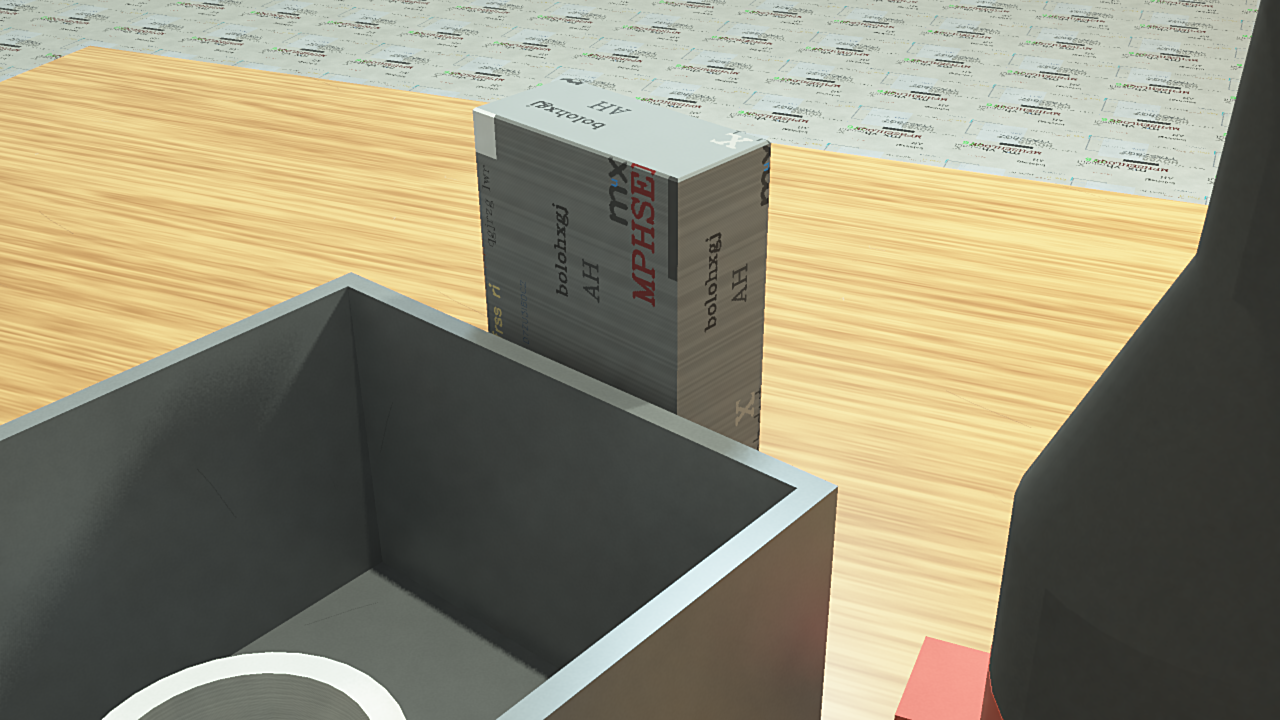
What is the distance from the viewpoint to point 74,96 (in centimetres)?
100.7

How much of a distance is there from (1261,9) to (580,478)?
270 millimetres

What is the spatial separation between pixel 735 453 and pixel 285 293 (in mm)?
413

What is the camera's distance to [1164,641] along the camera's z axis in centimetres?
21.8

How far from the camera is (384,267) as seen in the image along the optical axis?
763 millimetres

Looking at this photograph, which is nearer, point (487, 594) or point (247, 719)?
point (247, 719)

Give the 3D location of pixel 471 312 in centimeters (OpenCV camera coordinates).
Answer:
(-8.5, -2.4, 71.7)

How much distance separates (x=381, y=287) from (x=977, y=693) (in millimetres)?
232

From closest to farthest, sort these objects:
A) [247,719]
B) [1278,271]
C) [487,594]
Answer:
[1278,271]
[247,719]
[487,594]

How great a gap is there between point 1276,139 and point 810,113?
321.5 centimetres

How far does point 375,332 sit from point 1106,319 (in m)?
0.394

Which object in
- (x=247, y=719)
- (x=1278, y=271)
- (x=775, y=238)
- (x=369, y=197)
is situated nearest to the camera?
(x=1278, y=271)

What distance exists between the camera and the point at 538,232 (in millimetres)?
431

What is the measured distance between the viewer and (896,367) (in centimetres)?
66.5

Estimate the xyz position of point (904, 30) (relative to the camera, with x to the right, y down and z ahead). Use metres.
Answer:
(0.732, -0.912, 3.916)

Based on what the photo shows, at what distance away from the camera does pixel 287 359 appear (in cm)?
46.8

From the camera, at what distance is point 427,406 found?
47.5 centimetres

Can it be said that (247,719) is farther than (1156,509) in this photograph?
Yes

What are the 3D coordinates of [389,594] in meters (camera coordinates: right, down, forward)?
(-0.092, 0.086, 0.520)

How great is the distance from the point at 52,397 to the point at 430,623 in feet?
0.832

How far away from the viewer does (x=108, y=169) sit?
88.8 centimetres

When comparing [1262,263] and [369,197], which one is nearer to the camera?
[1262,263]

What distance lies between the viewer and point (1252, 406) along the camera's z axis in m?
0.210
